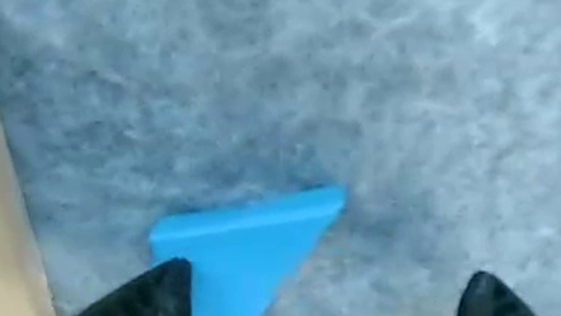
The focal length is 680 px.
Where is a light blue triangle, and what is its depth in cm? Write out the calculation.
Position in the image: (244, 250)
Edges: (179, 215), (276, 288)
Apparent size = √((276 − 179)² + (288 − 215)²) = 121 px
Physical size ≈ 2.0 cm
Depth = focal length × physical size / apparent size = 680 × 2.0 / 121 = 11.2 cm
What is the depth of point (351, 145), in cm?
11.3
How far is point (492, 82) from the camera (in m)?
0.108
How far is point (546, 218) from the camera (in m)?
0.118
